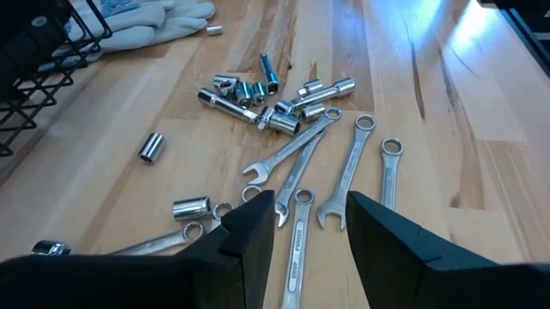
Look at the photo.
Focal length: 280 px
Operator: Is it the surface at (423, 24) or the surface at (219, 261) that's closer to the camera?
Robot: The surface at (219, 261)
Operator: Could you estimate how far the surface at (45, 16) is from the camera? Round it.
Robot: 26 cm
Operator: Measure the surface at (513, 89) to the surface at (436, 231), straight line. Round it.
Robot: 20 cm
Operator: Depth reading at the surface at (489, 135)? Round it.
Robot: 25 cm
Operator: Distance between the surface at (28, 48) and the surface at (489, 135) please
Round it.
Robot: 43 cm
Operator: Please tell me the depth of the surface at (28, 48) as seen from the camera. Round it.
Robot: 26 cm
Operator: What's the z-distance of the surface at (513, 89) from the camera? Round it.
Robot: 29 cm
